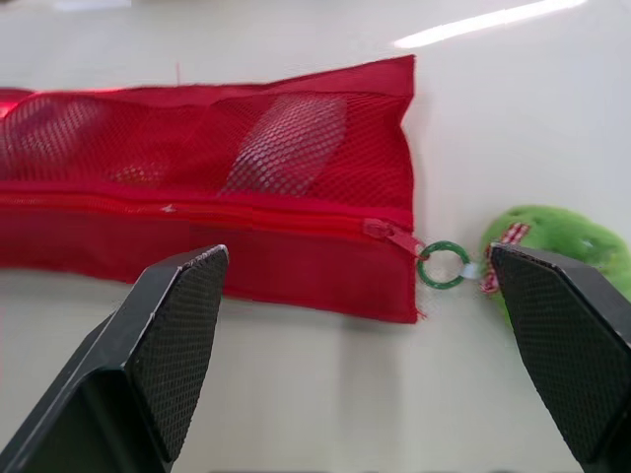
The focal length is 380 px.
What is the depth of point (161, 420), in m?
0.062
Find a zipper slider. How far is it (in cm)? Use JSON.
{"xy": [376, 227], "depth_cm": 16.2}
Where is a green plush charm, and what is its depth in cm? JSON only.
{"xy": [550, 229], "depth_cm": 17.1}
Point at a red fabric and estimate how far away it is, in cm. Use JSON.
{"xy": [320, 140], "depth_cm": 20.0}
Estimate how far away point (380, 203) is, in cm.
17.7
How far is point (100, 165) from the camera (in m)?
0.206
